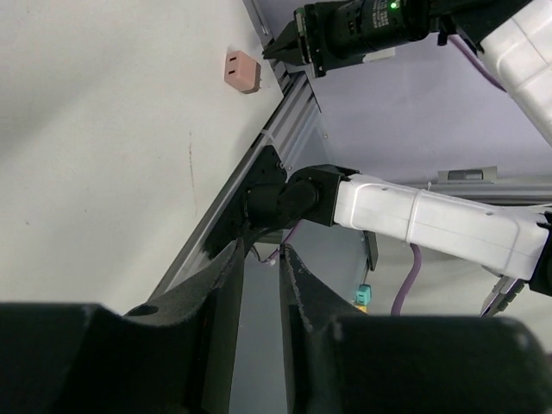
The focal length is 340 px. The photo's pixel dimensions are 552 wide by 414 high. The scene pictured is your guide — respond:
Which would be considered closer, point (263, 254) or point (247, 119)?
point (247, 119)

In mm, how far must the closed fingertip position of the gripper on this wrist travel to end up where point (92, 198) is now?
220

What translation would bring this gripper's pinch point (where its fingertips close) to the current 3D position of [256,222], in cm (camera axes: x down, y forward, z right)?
(0.1, 31.5, -1.9)

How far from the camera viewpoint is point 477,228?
31.7cm

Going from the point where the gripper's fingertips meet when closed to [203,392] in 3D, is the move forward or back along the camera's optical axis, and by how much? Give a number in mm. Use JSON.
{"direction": "back", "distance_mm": 71}

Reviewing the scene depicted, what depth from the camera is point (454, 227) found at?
328 mm

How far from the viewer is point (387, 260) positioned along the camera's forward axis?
1063 millimetres

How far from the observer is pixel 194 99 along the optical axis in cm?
40.1

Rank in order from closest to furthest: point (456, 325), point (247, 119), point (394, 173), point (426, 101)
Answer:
point (456, 325)
point (247, 119)
point (426, 101)
point (394, 173)

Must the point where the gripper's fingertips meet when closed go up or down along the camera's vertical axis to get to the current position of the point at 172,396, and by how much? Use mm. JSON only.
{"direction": "down", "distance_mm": 17}

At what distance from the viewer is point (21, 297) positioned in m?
0.256

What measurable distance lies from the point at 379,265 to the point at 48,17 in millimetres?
1013

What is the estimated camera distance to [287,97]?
0.582 meters

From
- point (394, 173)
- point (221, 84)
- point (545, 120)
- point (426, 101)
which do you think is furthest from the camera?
point (394, 173)

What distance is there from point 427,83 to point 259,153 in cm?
30.9

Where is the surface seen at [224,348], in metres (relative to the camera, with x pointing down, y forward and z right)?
(0.046, 0.112, -0.017)

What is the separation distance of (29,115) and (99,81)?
0.070 meters

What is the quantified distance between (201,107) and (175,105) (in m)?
0.041

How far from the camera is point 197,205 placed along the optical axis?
40.9cm

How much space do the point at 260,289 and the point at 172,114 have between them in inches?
11.11

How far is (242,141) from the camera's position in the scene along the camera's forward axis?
48.0cm

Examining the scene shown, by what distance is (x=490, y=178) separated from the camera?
2.130 feet

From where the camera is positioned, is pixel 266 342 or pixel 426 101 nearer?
pixel 266 342

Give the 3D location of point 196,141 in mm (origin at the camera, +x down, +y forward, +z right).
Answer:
(-82, 405, -94)

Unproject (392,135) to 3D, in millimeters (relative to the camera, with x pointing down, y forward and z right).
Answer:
(-144, 662, 231)

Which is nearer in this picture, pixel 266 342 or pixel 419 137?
pixel 266 342

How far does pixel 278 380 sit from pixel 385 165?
475mm
